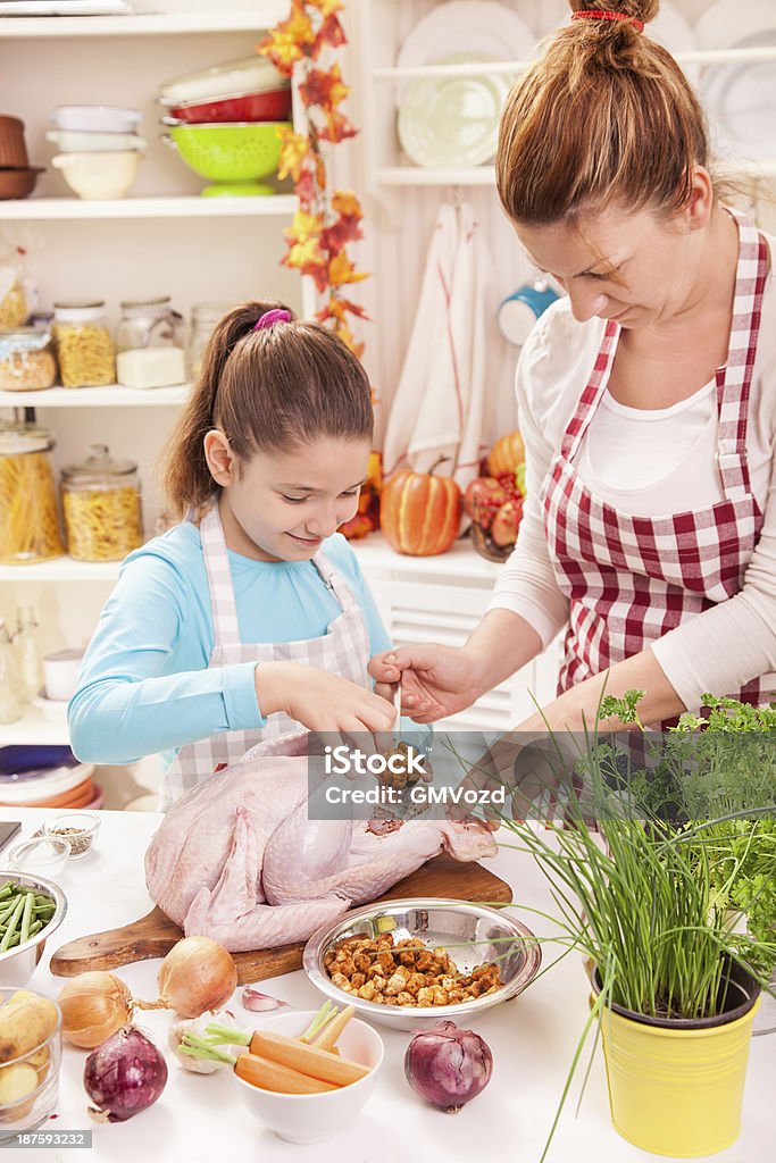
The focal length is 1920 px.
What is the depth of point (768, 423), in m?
2.301
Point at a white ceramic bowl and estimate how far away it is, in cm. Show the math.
Position in the image: (316, 1106)
Endpoints: (270, 1129), (373, 1029)
Size in the image = √((373 - 270)² + (1129 - 1029)²) = 144 px
Actual size ≈ 12.9 cm
Depth = focal length · actual size / size in the image = 1920 · 12.9 / 144 = 172.0 cm
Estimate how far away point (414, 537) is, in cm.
373.7
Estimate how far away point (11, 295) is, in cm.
385.7
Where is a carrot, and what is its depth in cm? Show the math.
Position in the image: (306, 1059)
Endpoints: (250, 1039), (361, 1077)
Size in the image = √((361 - 250)² + (1077 - 1039)²) = 117 px
Actual size ≈ 10.8 cm
Depth = focal length · actual size / size in the image = 1920 · 10.8 / 117 = 177.2 cm
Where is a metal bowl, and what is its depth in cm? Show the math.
Position in the image: (433, 929)
Endpoints: (302, 960), (540, 951)
Size in the image = √((540 - 302)² + (960 - 951)²) = 238 px
Actual size ≈ 24.9 cm
Depth = focal length · actual size / size in the image = 1920 · 24.9 / 238 = 200.9 cm
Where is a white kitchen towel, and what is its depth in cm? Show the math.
Position in the image: (445, 358)
Endpoints: (427, 470), (465, 202)
Size in the image = √((465 - 427)² + (470 - 202)²) = 271 px
Actual size ≈ 54.3 cm
Depth = focal length · actual size / size in the image = 1920 · 54.3 / 271 = 384.7 cm
